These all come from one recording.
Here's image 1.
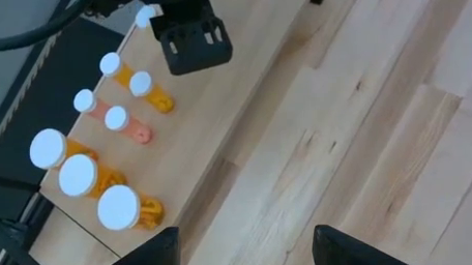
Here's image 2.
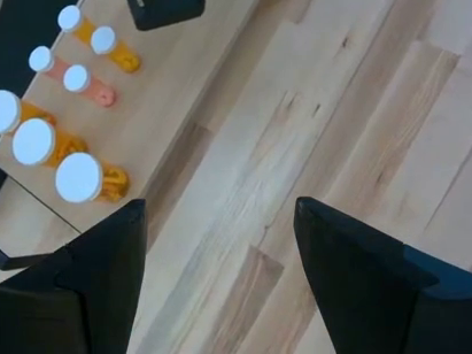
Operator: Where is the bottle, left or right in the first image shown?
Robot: Left
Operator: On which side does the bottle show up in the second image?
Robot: Left
